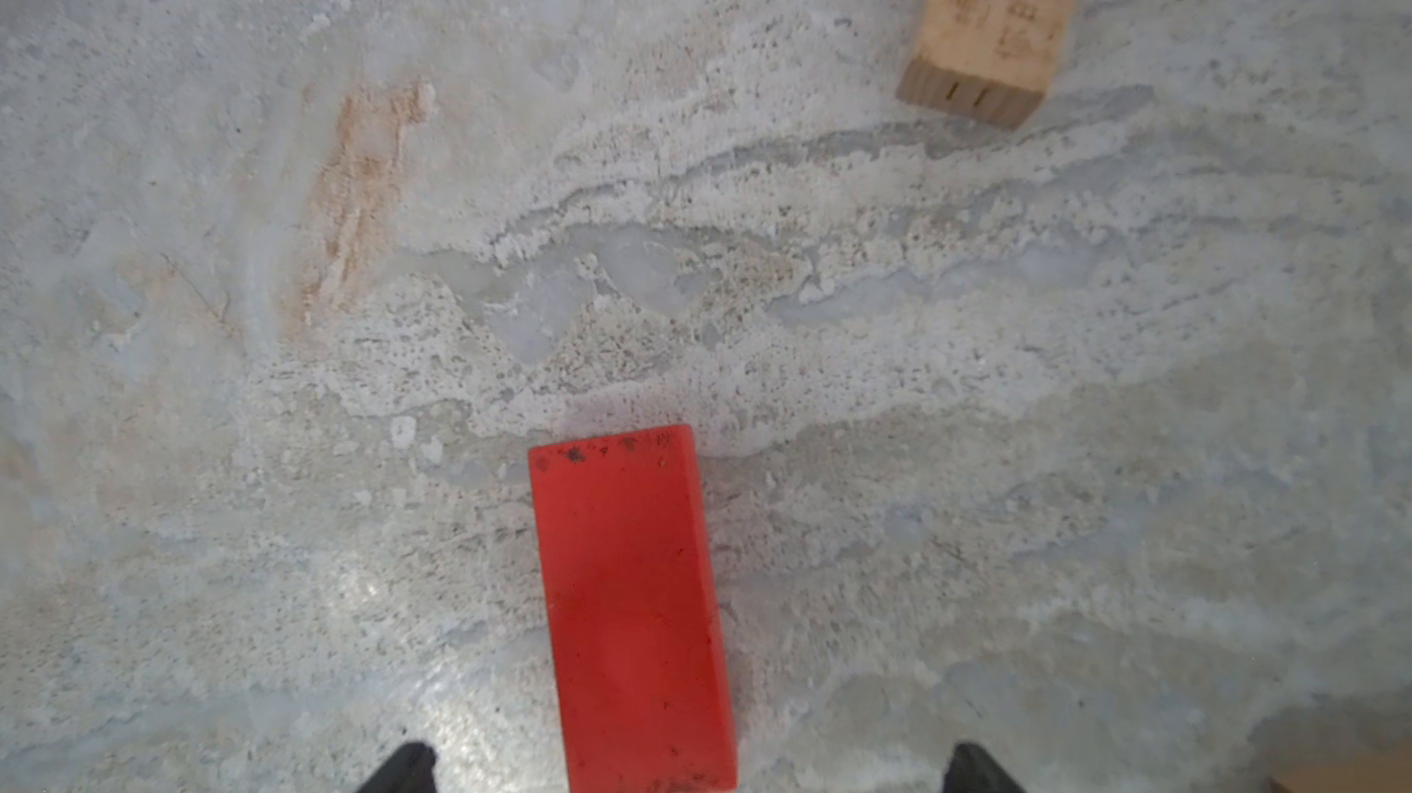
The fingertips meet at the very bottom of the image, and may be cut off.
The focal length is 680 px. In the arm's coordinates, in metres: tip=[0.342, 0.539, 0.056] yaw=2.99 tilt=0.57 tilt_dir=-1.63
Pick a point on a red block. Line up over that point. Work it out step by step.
Red block: at (630, 611)
Going straight down, the gripper lands at: (708, 721)
Offset right in the image ≈ -0.014 m
Offset up in the image ≈ 0.017 m
Image right, in the arm's axes = (cos(yaw), sin(yaw)) = (cos(2.99), sin(2.99)) = (-0.989, 0.151)
Image up, in the arm's axes = (-sin(yaw), cos(yaw)) = (-0.151, -0.989)
Move = offset right × image right + offset up × image up = -0.014 × (-0.989, 0.151) + 0.017 × (-0.151, -0.989) = (0.011, -0.019) m
Target = tip + move = (0.342, 0.539) + (0.011, -0.019) = (0.353, 0.520) m
Distance to move = √(0.011² + (-0.019)²) = 0.022 m
Already lined up (within 0.02 m)? 0.022 ≥ 0.02, so no
